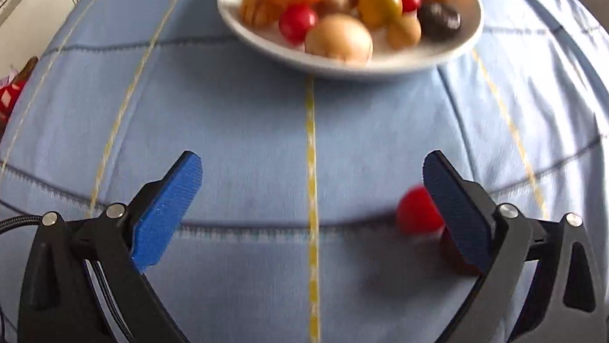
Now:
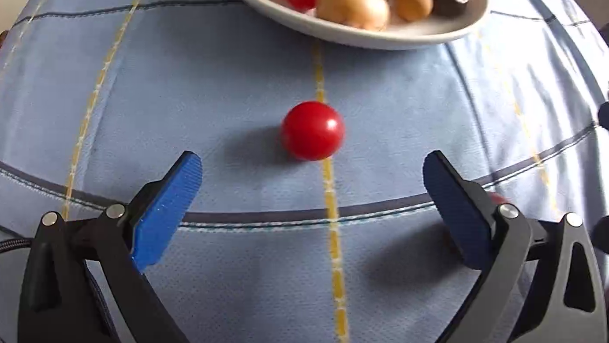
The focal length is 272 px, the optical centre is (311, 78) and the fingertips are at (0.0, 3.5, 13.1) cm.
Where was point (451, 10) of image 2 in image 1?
[442, 34]
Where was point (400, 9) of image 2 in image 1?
[390, 38]
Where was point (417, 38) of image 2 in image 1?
[403, 66]
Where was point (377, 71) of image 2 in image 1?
[364, 100]
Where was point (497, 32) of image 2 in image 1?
[498, 49]
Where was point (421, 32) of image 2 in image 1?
[410, 58]
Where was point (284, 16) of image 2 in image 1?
[274, 55]
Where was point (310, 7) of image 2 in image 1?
[302, 43]
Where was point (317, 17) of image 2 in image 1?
[306, 53]
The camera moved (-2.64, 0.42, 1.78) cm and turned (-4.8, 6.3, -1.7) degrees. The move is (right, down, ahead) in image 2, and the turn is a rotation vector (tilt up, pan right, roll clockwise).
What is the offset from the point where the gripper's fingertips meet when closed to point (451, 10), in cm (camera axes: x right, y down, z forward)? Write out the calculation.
Match in image 1: (442, 34)
Lens distortion: too large to triangulate
Depth ≈ 19.6 cm
Right of the camera ≈ 11.4 cm
Down from the camera ≈ -5.6 cm
From the fingertips = (right, down, depth) - fingertips = (11.4, -5.6, 19.6) - (0.0, 3.5, 13.1) = (11.4, -9.1, 6.5) cm
Between the fingers? no
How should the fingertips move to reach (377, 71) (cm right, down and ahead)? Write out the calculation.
Match in image 1: (364, 100)
Lens distortion: small
With the camera's turn undone = (364, 100) rotated by (4.8, -6.3, 1.7) degrees = (333, 78)
Disparity in x = 333 - 377 = -44 px
Pixels from centre = 333 - 311 = 22 px
Depth = (focal length · move right - pixels from centre · move ahead) / disparity = (272 · (-2.64) - 22 · 1.78) / (-44) = (-718.08 - 39.16) / (-44) = -757.24 / (-44) = 17.2 cm
Right of the camera = (x - centre x) · depth / focal length = (377 - 311) · 17.2 / 272 = 4.2 cm
Down from the camera = (y - centre y) · depth / focal length = (71 - 78) · 17.2 / 272 = -0.4 cm
From the fingertips = (right, down, depth) - fingertips = (4.2, -0.4, 17.2) - (0.0, 3.5, 13.1) = (4.2, -3.9, 4.1) cm
Between the fingers? no
